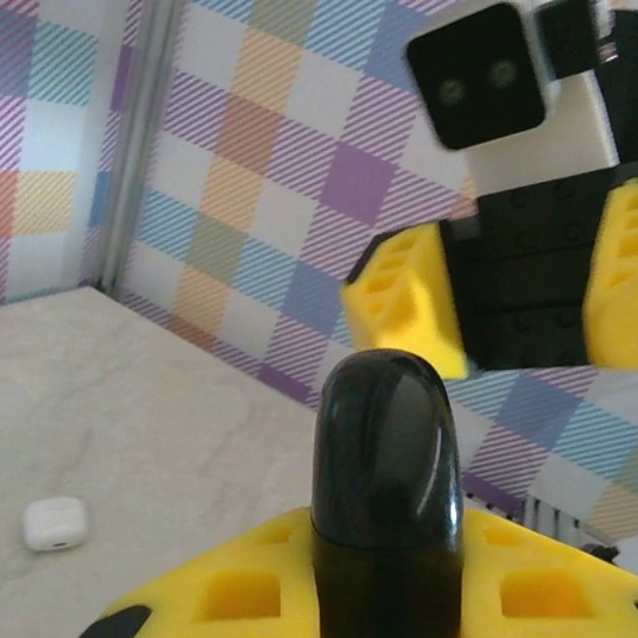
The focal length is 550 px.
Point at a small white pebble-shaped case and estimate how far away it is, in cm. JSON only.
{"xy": [53, 522], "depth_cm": 43.0}
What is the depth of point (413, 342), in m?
0.163
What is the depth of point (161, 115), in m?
0.796
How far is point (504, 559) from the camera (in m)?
0.070
